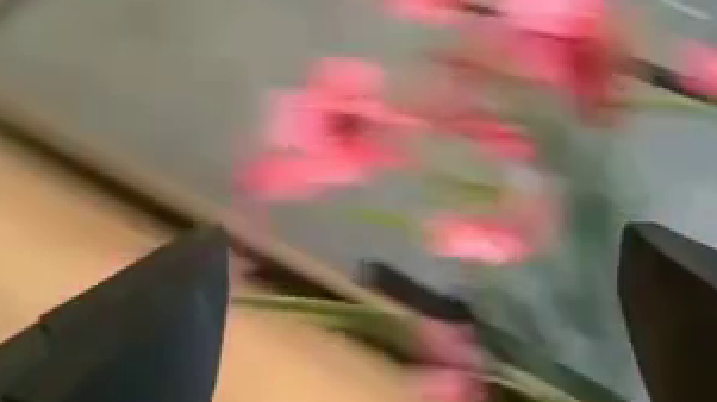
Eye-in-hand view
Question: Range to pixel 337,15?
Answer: 207.4 cm

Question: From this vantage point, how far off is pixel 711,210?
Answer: 161.8 cm

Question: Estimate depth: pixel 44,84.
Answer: 195.7 cm

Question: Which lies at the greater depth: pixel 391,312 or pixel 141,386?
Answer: pixel 391,312

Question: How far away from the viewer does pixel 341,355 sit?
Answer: 53.6 cm

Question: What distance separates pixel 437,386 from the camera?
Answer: 52.0 cm

